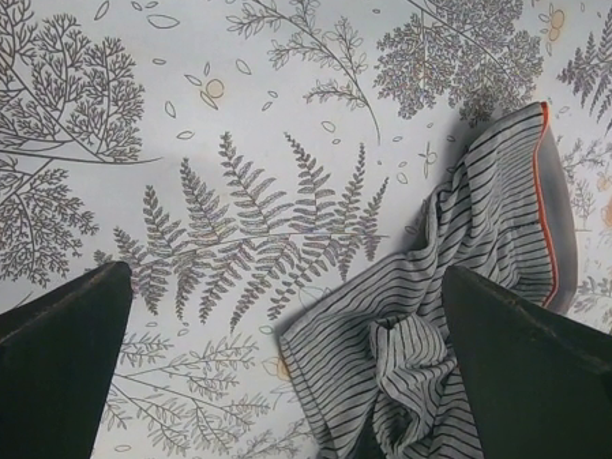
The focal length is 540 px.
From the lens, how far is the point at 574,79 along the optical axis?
32.2 centimetres

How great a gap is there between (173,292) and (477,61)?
18.9 cm

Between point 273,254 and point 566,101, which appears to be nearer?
point 273,254

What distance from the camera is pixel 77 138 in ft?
0.609

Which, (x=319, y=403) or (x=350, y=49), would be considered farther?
(x=319, y=403)

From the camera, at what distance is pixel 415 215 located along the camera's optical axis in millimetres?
299

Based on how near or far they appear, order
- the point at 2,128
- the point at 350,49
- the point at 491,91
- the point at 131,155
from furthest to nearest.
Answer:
the point at 491,91
the point at 350,49
the point at 131,155
the point at 2,128

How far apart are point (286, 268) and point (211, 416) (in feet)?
0.297

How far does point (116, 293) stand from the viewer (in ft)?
0.454

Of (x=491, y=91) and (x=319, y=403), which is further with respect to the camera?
(x=319, y=403)

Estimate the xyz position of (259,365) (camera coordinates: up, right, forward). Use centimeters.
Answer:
(-7.2, -2.5, 28.6)

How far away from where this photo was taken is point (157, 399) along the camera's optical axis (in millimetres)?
259

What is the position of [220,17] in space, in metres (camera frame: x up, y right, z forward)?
(0.078, -0.032, 0.193)

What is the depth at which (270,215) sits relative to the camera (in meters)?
0.246

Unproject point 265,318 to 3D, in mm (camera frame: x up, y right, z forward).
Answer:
(-45, -21, 273)

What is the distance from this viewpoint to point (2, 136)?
0.173m

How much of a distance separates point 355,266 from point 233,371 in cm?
8.4

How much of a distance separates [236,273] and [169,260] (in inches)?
1.36

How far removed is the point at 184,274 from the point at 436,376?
0.577ft

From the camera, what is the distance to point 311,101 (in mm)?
230

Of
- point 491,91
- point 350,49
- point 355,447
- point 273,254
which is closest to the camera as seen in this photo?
point 350,49

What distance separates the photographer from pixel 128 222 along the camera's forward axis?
0.210m

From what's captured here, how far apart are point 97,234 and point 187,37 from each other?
83mm
